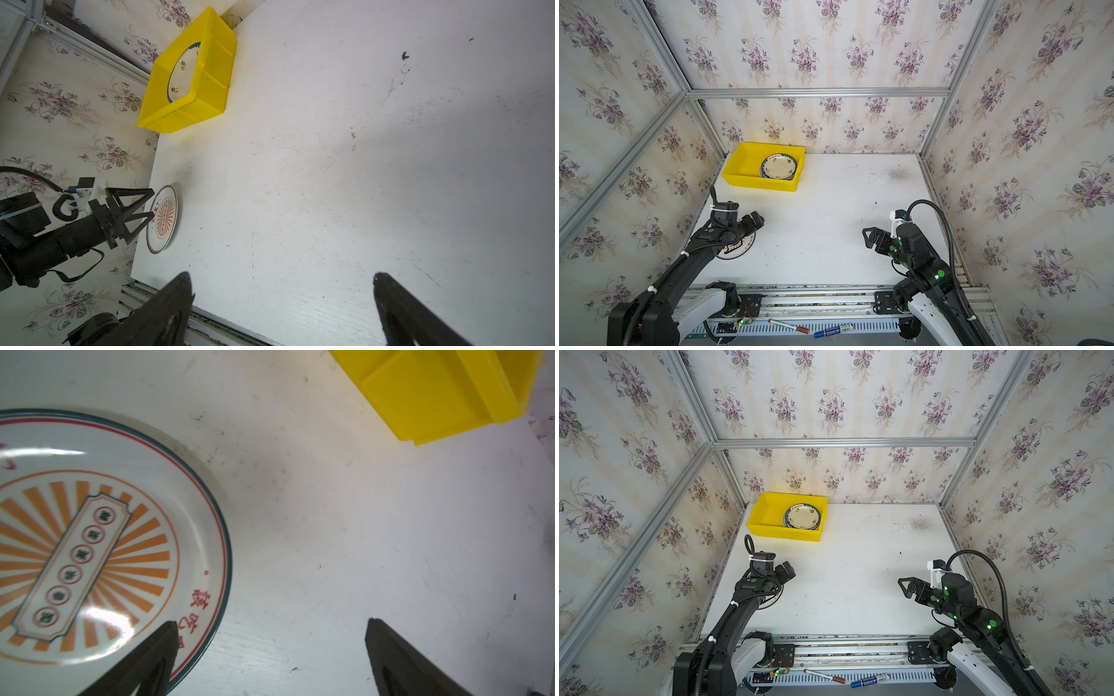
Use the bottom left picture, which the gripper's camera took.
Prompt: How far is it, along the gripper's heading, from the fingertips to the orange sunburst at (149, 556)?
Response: 52 millimetres

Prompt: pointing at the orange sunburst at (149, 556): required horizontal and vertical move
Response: Left: 86 millimetres; up: 5 millimetres

